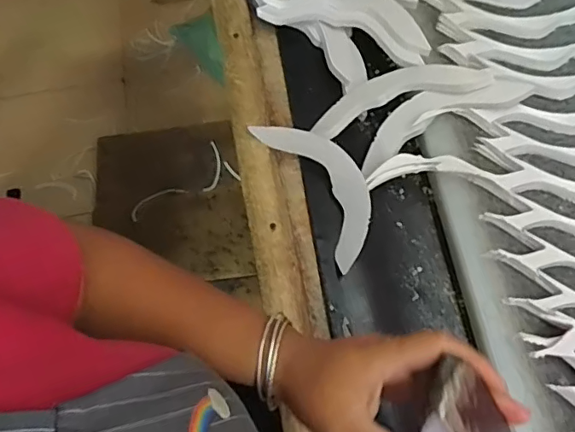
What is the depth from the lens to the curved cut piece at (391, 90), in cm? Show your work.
Edges: (311, 131), (486, 71)
Physical span across the line of sight ~ 19.9 cm
Apparent span = sqrt((486 - 311)**2 + (131 - 71)**2) = 185 px
Focal length ~ 510 px
Depth = focal length * physical span / apparent span = 510 * 19.9 / 185 = 54.9 cm
